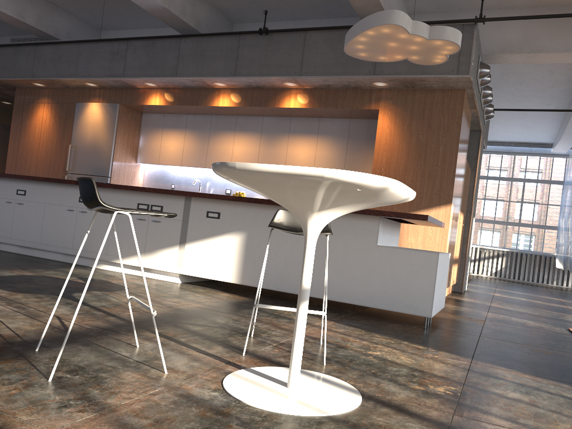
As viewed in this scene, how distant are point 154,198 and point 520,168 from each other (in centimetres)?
1219

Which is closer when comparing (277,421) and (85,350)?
(277,421)

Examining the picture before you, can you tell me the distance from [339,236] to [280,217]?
1510mm

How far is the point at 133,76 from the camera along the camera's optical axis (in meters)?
7.60

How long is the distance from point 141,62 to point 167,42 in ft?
1.76

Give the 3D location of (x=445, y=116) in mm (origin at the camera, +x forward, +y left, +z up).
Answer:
(6271, -1753, 1380)

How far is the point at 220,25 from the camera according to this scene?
7.89 m

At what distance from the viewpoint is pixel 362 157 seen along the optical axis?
723cm

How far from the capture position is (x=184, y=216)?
16.9 ft

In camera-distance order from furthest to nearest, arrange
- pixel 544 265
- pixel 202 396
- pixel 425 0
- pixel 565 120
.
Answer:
pixel 544 265, pixel 565 120, pixel 425 0, pixel 202 396

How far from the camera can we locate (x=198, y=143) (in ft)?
27.3

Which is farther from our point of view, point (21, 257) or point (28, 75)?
point (28, 75)

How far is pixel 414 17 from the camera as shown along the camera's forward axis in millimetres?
7063

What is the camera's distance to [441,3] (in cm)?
667

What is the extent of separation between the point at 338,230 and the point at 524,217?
11580mm

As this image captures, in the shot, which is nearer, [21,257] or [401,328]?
[401,328]

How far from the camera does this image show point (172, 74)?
7321 mm

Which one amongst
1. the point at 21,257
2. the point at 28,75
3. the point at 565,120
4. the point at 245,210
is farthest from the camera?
the point at 565,120

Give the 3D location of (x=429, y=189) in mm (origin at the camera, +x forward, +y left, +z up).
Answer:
(6298, -1556, 461)

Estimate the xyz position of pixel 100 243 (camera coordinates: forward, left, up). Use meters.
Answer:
(5.56, 2.32, -0.20)

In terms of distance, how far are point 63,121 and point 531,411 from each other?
28.9 feet

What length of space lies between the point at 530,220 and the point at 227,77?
10.8 m

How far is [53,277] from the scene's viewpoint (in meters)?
4.55
